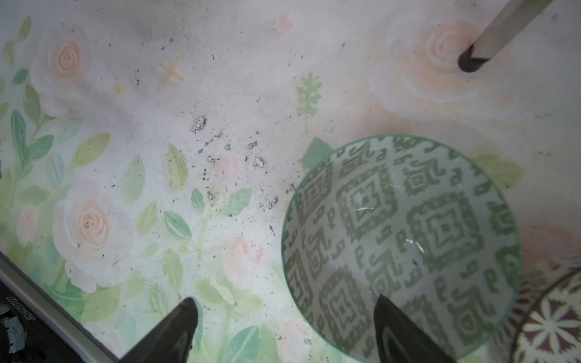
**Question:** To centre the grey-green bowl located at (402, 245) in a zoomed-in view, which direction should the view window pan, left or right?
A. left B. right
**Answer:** B. right

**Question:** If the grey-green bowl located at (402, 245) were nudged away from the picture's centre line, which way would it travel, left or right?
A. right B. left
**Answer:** A. right

